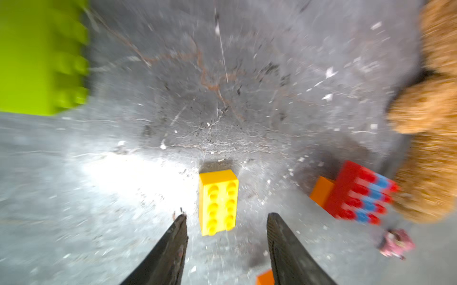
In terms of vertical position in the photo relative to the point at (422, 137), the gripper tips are further down.
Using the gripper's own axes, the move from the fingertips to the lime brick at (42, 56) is 3.3 inches left, 3.4 inches up and 0.6 inches forward.
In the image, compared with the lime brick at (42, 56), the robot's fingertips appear lower.
